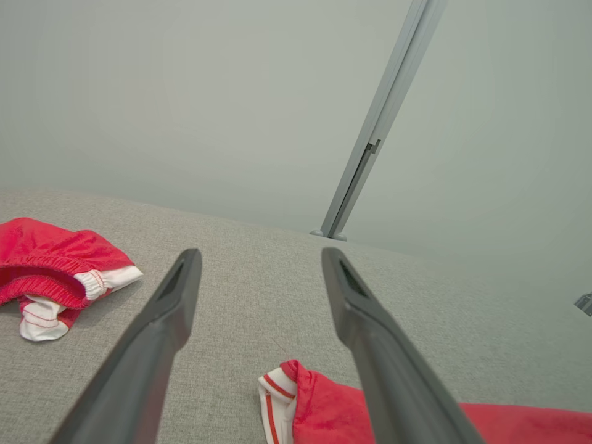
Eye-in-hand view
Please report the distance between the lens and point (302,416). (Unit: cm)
18.5 cm
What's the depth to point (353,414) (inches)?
7.8 in
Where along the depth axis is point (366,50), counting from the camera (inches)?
25.2 in
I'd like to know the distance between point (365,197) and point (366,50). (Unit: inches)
13.2 in
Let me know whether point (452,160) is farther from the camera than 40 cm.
yes
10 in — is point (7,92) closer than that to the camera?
no
